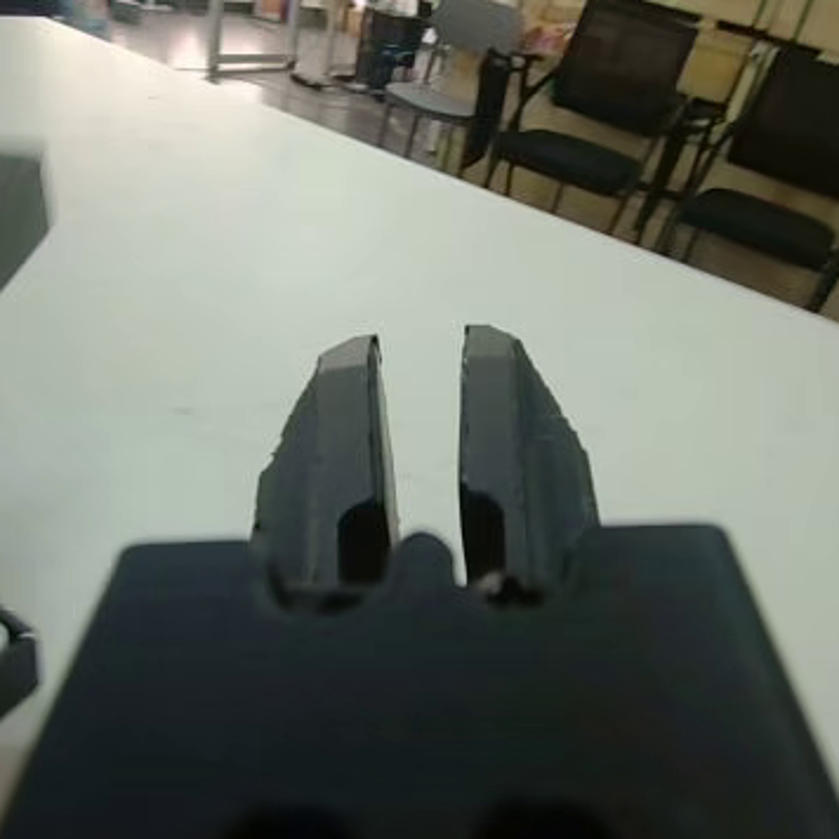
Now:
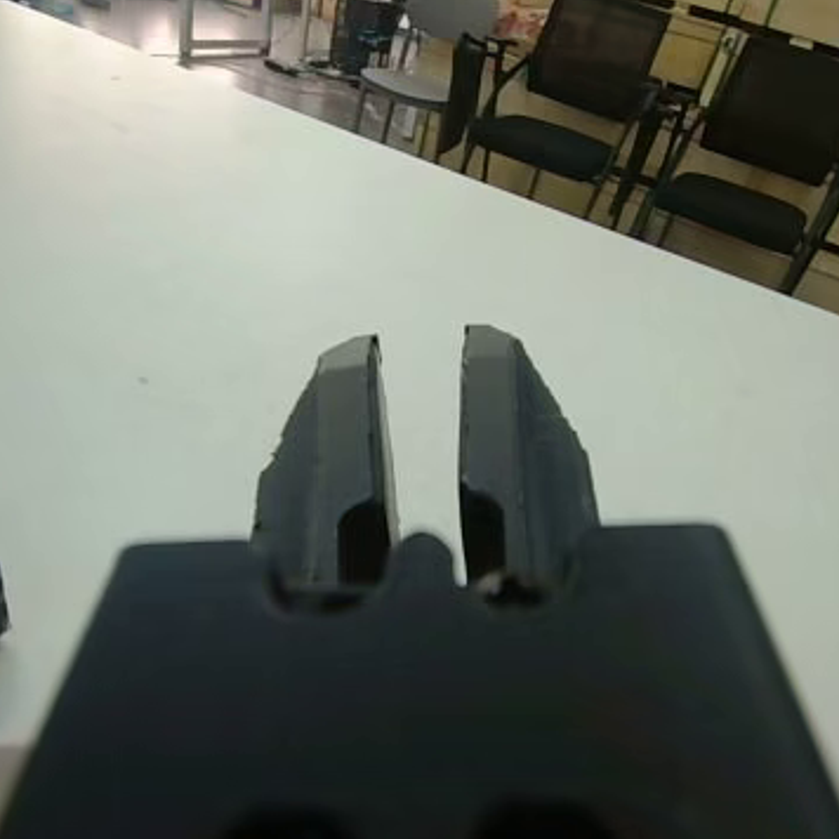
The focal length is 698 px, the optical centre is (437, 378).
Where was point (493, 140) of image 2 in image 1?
[518, 154]
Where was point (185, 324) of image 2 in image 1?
[215, 347]
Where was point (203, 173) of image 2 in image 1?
[234, 191]
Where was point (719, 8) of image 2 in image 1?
[747, 22]
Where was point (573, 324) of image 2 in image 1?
[608, 348]
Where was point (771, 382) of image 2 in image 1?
[813, 411]
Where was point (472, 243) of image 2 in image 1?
[503, 264]
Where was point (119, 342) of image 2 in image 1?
[149, 367]
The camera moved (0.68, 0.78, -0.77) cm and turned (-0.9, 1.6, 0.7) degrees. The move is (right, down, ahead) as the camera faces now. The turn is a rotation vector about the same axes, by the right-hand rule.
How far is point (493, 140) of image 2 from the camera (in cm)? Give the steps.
Same point in image 1: (518, 154)
Lens distortion: small
With the camera's turn undone = (518, 154) rotated by (0.9, -1.6, -0.7) degrees = (496, 142)
Shift in x = 496 - 493 = 3 px, too small to triangulate
Estimated depth: about 259.0 cm
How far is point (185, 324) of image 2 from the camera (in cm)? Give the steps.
Same point in image 1: (215, 347)
Lens distortion: small
With the camera's turn undone = (215, 347) rotated by (0.9, -1.6, -0.7) degrees = (193, 339)
Shift in y = 339 - 324 = 15 px
Pixels from centre = 339 - 378 = -39 px
Depth = (focal length * move down - pixels from centre * move ahead) / shift = (698 * 0.78 - (-39) * (-0.77)) / 15 = (544.44 - 30.03) / 15 = 514.41 / 15 = 34.3 cm
